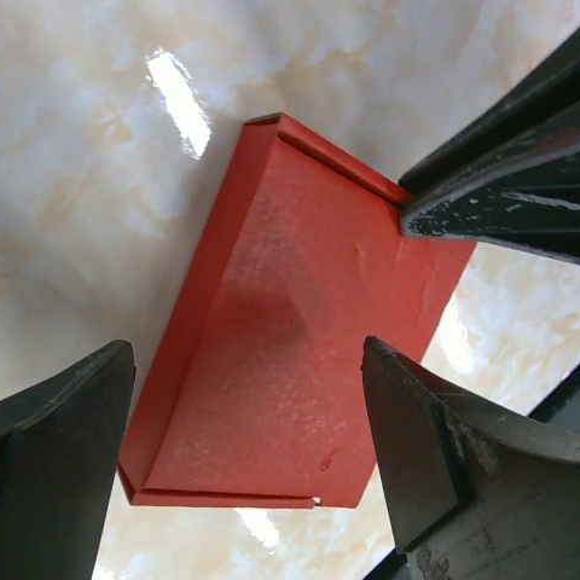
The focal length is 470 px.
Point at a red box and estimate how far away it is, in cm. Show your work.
Position in the image: (251, 419)
Edge pixels: (234, 506), (366, 167)
Size in the image = √((366 − 234)² + (506 − 167)²) = 364 px
Physical size ≈ 12.7 cm
Distance from the camera = focal length × physical size / size in the image = 470 × 12.7 / 364 = 16.4 cm
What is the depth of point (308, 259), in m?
0.16
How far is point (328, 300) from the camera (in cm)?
16.4
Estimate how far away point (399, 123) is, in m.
0.19
